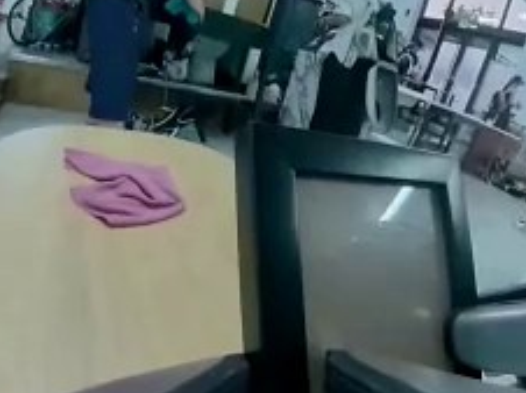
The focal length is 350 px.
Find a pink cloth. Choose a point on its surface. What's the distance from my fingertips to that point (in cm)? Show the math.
Where the fingertips would meet: pixel (306, 348), depth ≈ 11.0 cm
Pink cloth: pixel (124, 194), depth ≈ 46.6 cm
Forward = object depth − fingertip depth = 46.6 − 11.0 = 35.6 cm
Right of the fingertips ≈ -22.8 cm
Down from the fingertips ≈ -4.3 cm
Total distance = √(forward² + right² + down²) = √(35.6² + (-22.8)² + (-4.3)²) = 42.5 cm
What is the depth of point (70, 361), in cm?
23.5
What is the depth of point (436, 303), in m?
0.14
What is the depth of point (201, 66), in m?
2.59
